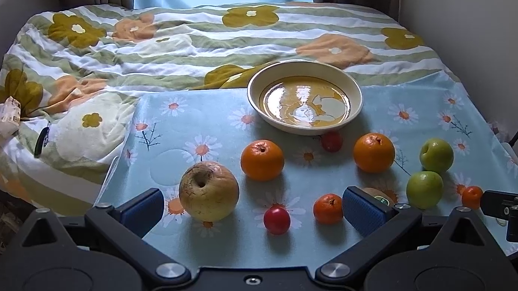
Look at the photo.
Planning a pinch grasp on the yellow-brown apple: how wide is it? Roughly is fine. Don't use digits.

Seven centimetres.

